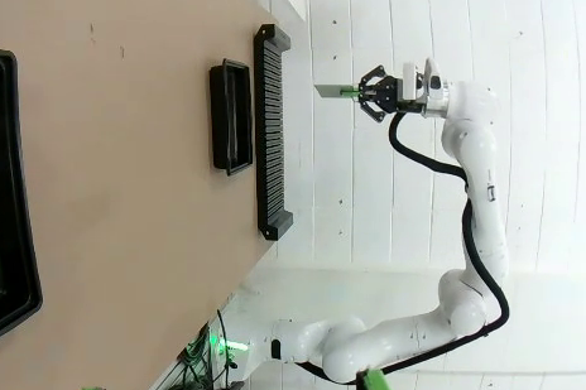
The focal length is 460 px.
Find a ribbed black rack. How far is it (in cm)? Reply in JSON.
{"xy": [270, 41], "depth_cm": 92.7}
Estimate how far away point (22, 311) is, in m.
0.299
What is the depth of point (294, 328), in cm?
115.9
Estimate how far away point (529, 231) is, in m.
1.899
